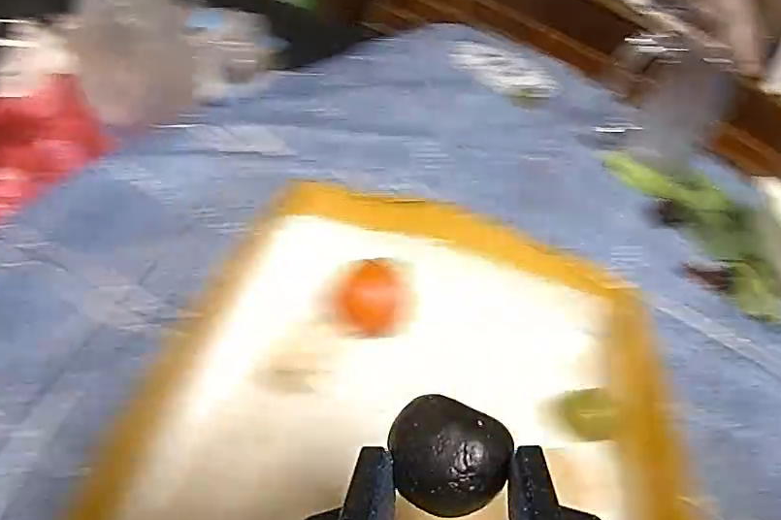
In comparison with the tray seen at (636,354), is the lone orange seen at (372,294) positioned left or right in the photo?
Left.
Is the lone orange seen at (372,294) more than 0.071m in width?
No.
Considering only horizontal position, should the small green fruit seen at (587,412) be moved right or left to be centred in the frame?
Left.
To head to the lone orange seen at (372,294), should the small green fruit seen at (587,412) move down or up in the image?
Up.
